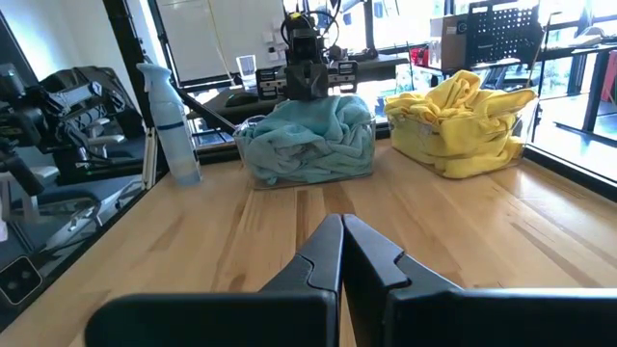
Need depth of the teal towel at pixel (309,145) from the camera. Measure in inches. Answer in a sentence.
From the viewpoint of this photo, the teal towel at pixel (309,145) is 21in away.
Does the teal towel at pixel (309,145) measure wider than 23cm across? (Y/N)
N
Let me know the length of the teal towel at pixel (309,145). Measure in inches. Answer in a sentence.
Measured end to end, the teal towel at pixel (309,145) is approximately 9in.
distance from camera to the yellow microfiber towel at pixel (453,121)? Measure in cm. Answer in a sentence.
The z-distance from the camera to the yellow microfiber towel at pixel (453,121) is 48cm.
